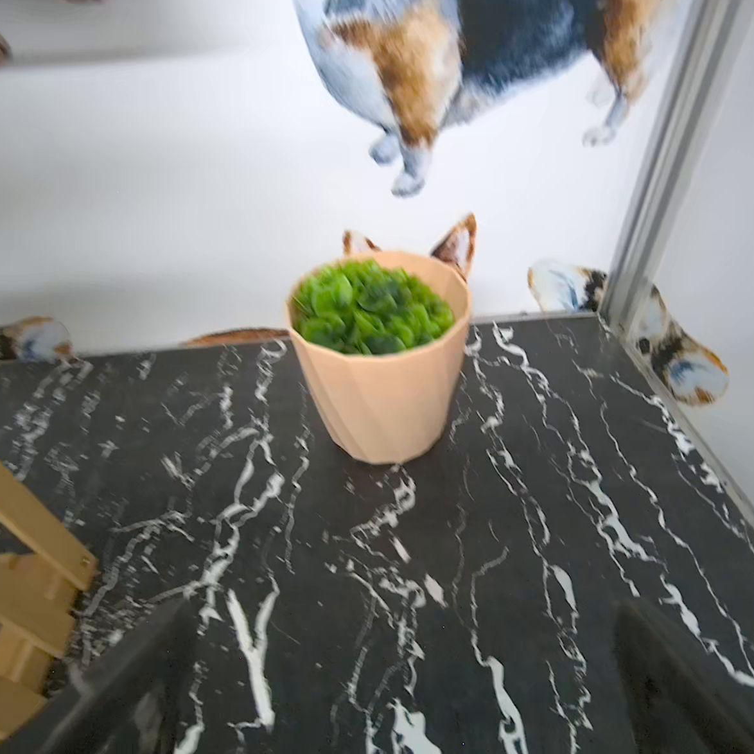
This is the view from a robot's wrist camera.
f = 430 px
[request] What's the depth of the green plant located at (x=366, y=308) in this frame?
A) 12.0 inches B) 21.5 inches
[reply] A)
[request] Range to the beige pot located at (x=383, y=399)?
A) 5.3 inches B) 11.6 inches C) 2.4 inches
[reply] B)
[request] Sideways, where's the green plant located at (x=366, y=308) compared to the fingertips?
A) right by 1.2 inches B) left by 1.2 inches
[reply] B)
